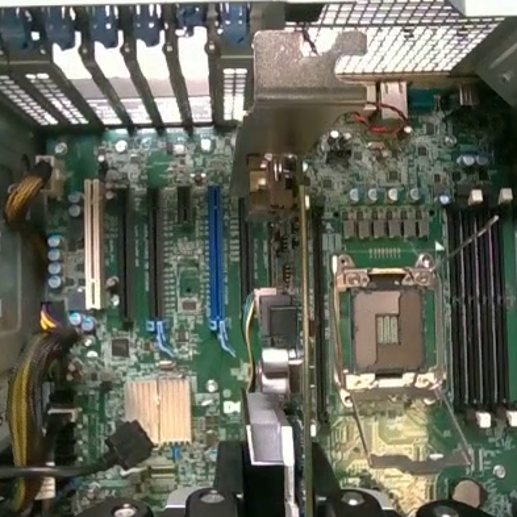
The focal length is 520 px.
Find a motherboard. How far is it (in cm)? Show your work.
Pixel: (161, 258)
Endpoints: (65, 318), (516, 304)
Span in pixels = sqrt((516 - 65)^2 + (318 - 304)^2) = 451 px
True span: about 30.8 cm
Distance from the camera = focal length * true span / span in pixels = 520 * 30.8 / 451 = 35.5 cm
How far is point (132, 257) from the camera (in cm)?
35.7
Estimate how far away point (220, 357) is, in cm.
35.3
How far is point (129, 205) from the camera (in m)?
0.357
